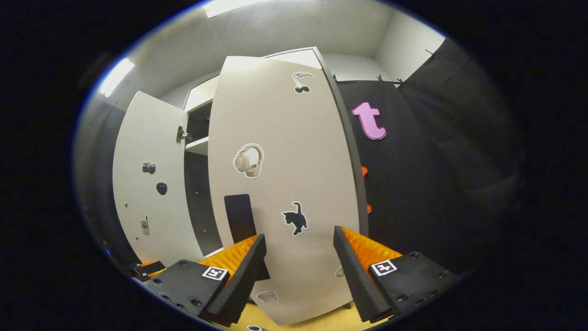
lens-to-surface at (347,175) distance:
0.253 meters.
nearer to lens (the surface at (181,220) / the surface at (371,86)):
The surface at (181,220).
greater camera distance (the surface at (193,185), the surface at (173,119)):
The surface at (193,185).
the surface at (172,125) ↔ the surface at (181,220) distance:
0.340 meters.
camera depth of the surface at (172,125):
0.341 meters.
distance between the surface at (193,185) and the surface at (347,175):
0.491 meters.
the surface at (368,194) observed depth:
0.726 meters.
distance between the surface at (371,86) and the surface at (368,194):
0.826 meters.
